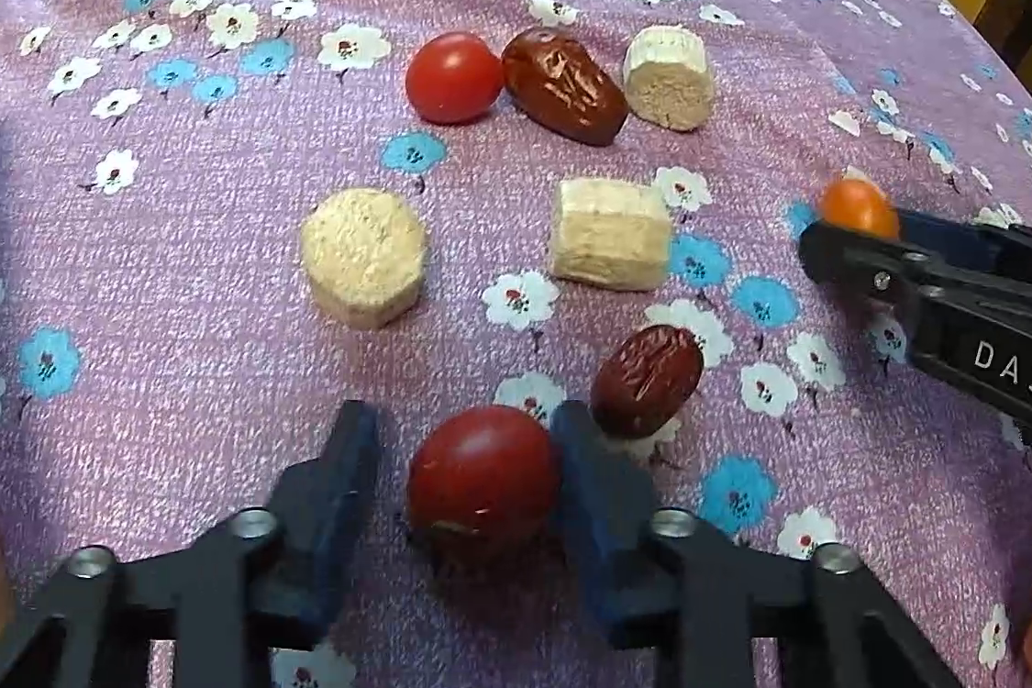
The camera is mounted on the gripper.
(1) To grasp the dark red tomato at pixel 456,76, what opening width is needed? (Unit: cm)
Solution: Approx. 3.2 cm
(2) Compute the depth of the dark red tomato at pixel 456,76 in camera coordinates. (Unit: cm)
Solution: Approx. 17.5 cm
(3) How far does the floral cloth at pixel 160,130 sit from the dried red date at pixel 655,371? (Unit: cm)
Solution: Approx. 18.0 cm
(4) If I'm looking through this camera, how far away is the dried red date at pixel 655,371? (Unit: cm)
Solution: Approx. 12.4 cm
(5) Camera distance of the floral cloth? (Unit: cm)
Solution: Approx. 18.0 cm
